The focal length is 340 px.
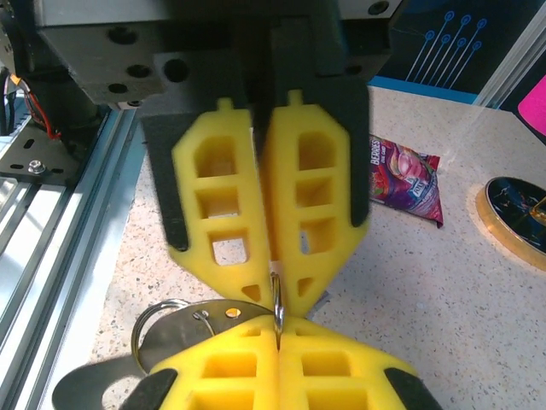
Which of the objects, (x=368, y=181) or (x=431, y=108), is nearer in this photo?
(x=368, y=181)

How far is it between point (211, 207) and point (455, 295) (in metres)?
0.332

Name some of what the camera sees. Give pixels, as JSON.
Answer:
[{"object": "thin silver metal ring", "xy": [275, 295]}]

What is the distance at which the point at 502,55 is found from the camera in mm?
704

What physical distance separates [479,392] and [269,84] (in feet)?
1.033

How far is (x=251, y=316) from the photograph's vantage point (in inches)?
3.58

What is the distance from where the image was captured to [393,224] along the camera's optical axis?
391 millimetres

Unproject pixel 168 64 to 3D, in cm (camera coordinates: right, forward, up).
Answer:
(-2.6, 8.1, 3.5)

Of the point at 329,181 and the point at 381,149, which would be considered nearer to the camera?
the point at 329,181

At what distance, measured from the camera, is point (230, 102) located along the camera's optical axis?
0.267 feet

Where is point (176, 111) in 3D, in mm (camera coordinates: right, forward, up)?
(-23, 78, 23)

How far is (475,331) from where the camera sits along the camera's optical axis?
0.314m

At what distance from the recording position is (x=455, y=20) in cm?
64.0

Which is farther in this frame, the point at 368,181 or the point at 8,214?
the point at 8,214

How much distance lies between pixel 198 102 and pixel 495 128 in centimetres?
73.0

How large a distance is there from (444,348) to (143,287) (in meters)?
0.266

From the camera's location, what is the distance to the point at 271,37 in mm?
82

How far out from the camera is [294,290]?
9.2cm
